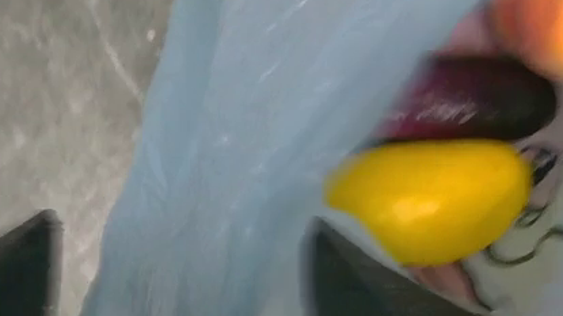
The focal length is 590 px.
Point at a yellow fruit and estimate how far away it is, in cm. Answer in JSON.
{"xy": [433, 194], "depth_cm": 27.5}
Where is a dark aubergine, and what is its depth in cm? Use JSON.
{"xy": [476, 98], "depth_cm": 28.8}
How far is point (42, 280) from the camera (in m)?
0.136
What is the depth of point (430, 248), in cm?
28.0
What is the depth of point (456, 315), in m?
0.086
